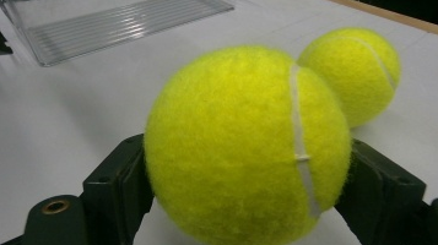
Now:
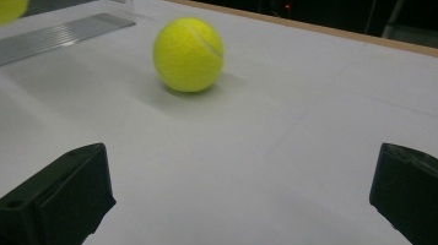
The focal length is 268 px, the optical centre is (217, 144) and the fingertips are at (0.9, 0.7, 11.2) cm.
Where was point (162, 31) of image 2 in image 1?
[321, 44]
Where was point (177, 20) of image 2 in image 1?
[346, 32]
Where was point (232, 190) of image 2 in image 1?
out of view
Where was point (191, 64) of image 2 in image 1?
[359, 101]
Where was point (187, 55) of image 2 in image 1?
[359, 88]
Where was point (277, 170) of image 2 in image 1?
out of view
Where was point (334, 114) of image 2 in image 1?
out of view
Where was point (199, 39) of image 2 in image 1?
[381, 67]
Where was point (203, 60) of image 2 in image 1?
[378, 97]
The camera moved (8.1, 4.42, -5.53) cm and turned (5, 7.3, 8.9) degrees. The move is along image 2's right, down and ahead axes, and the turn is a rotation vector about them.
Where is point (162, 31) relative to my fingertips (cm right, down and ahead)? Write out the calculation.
Match in image 1: (321, 44)
Lens distortion: small
Corrected for the turn = (321, 44) rotated by (-5, -7.3, -8.9) degrees = (267, 62)
Disparity in x = 267 − 162 = 105 px
Pixels from centre = 267 − 217 = 50 px
Depth = (focal length × move right − pixels from centre × move ahead) / disparity = (268 × 8.1 − 50 × (-5.53)) / 105 = (2170.8 − (-276.5)) / 105 = 2447.3 / 105 = 23.3 cm
Right of the camera = (x − centre x) × depth / focal length = (162 − 217) × 23.3 / 268 = -4.8 cm
Down from the camera = (y − centre y) × depth / focal length = (31 − 144) × 23.3 / 268 = -9.8 cm
From the fingertips = (right, down, depth) − fingertips = (-4.8, -9.8, 23.3) − (0.9, 0.7, 11.2) = (-5.7, -10.5, 12.1) cm
Between the fingers? no
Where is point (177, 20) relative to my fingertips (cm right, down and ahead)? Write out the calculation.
Match in image 1: (346, 32)
Lens distortion: small
Corrected for the turn = (346, 32) rotated by (-5, -7.3, -8.9) degrees = (288, 48)
Disparity in x = 288 − 177 = 111 px
Pixels from centre = 288 − 217 = 71 px
Depth = (focal length × move right − pixels from centre × move ahead) / disparity = (268 × 8.1 − 71 × (-5.53)) / 111 = (2170.8 − (-392.63)) / 111 = 2563.43 / 111 = 23.1 cm
Right of the camera = (x − centre x) × depth / focal length = (177 − 217) × 23.1 / 268 = -3.4 cm
Down from the camera = (y − centre y) × depth / focal length = (20 − 144) × 23.1 / 268 = -10.7 cm
From the fingertips = (right, down, depth) − fingertips = (-3.4, -10.7, 23.1) − (0.9, 0.7, 11.2) = (-4.3, -11.4, 11.9) cm
Between the fingers? no
